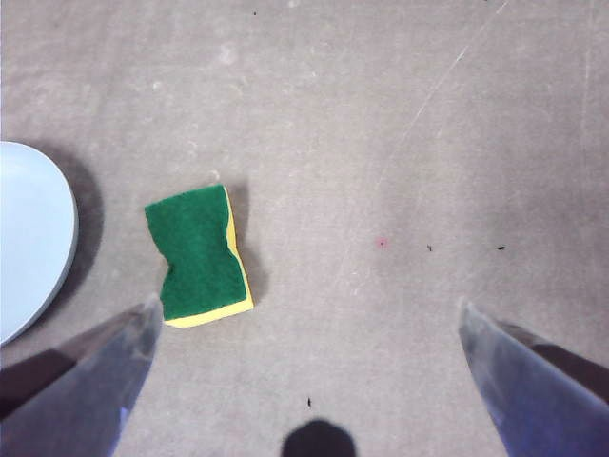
How far must the arm move sideways so the gripper is aligned with the sponge? Tell me briefly.
Approximately 0.094m to the left.
What's the straight-line gap from fingertip to the plate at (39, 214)? Tell me briefly.
0.360m from the fingertips.
Determine if the end effector, advanced 0.41m along its pointing direction, would still be short of the sponge. Reply YES or NO.
NO
